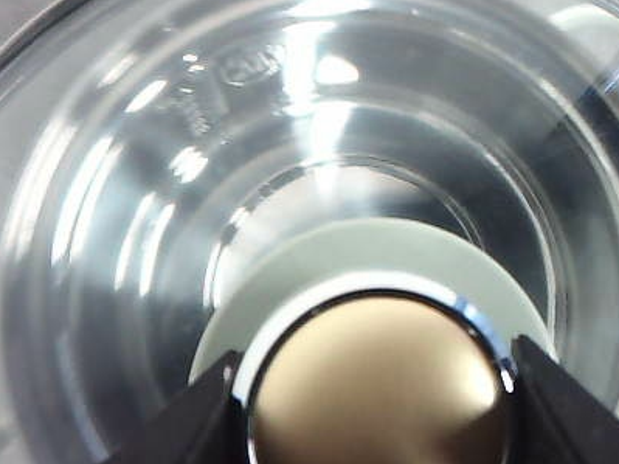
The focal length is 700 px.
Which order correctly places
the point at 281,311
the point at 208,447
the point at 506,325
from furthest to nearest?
the point at 506,325 → the point at 281,311 → the point at 208,447

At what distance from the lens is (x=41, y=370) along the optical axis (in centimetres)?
22.0

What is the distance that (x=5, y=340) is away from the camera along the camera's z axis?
212 mm

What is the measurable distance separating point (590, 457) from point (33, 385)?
18.0 centimetres

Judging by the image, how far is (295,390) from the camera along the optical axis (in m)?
0.107

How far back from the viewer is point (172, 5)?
0.186 meters

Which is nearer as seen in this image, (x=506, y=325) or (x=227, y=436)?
(x=227, y=436)

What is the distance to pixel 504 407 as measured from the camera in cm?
10.3

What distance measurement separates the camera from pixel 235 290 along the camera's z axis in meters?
0.138

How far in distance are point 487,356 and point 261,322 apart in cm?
4.0

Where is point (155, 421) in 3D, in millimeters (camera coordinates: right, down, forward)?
(-19, 24, 95)

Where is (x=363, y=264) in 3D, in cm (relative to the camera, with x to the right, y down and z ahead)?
(1.0, 0.6, 12.6)

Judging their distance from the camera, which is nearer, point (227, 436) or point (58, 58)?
point (227, 436)

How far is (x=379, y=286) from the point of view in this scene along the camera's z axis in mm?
111

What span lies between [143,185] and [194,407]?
140 millimetres

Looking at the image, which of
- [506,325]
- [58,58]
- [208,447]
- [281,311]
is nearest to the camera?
[208,447]

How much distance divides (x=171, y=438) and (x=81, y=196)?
0.139 meters

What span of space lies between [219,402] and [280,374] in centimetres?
1.2

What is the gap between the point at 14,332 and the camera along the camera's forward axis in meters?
0.213

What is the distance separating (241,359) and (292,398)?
0.013m

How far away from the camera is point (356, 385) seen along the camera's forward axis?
0.345ft

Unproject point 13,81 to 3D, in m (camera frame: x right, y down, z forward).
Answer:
(-0.073, -0.037, 0.183)
